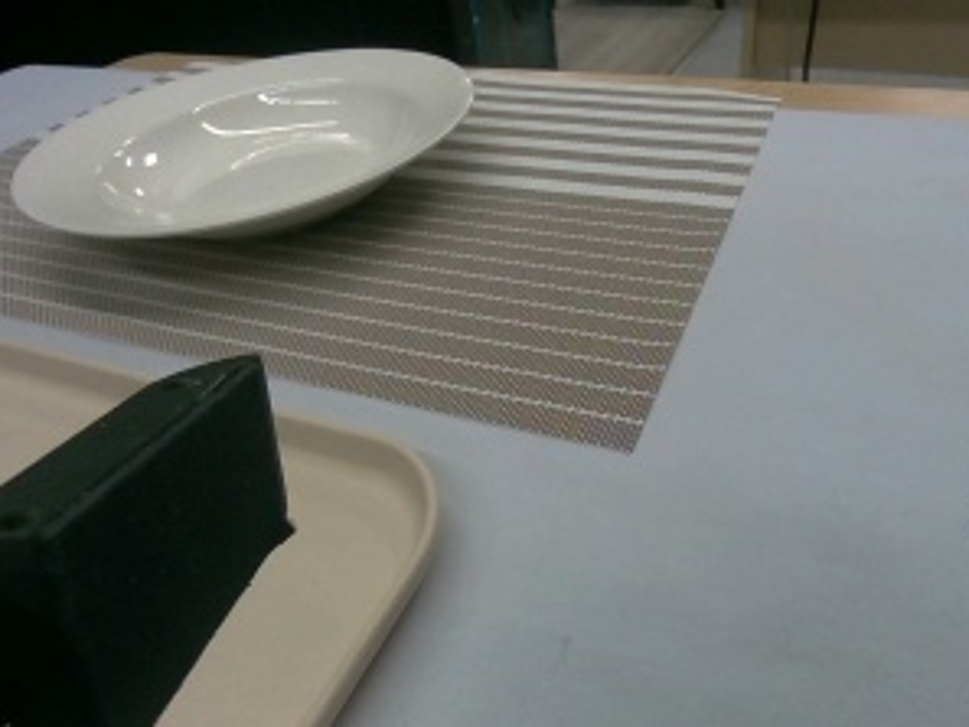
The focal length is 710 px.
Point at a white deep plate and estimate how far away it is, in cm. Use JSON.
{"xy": [246, 148], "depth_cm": 39.0}
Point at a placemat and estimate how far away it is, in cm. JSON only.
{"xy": [481, 301], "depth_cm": 27.6}
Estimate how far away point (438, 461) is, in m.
0.216
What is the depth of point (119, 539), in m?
0.062
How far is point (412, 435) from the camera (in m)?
0.225
